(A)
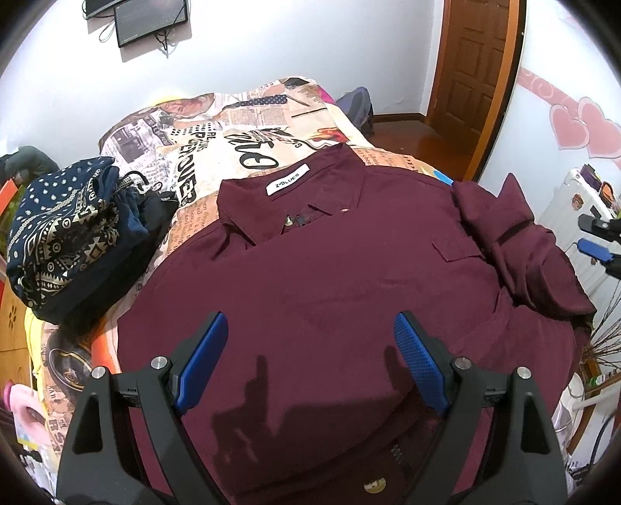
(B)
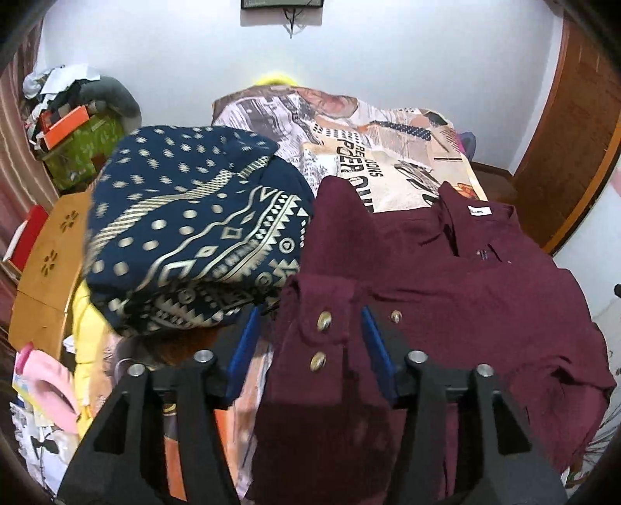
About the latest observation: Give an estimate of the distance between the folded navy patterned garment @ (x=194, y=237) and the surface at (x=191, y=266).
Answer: I'd say 2.3 cm.
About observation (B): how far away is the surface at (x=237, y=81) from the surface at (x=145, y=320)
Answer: It comes to 133.6 cm.
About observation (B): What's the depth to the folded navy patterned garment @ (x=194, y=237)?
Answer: The camera is 14.2 cm from the folded navy patterned garment @ (x=194, y=237).
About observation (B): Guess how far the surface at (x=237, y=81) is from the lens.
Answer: 101.6 cm.
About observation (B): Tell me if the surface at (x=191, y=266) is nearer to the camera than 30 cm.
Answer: Yes.
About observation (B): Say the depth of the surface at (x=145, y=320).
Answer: Approximately 14.9 cm.
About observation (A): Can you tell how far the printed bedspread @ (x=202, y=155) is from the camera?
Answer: The depth is 37.3 cm.
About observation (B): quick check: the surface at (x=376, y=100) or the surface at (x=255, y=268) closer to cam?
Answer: Going with the surface at (x=255, y=268).
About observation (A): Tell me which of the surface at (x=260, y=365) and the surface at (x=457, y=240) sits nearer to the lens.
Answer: The surface at (x=260, y=365), I think.
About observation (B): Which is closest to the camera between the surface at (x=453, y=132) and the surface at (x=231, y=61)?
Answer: The surface at (x=453, y=132) is the nearer one.
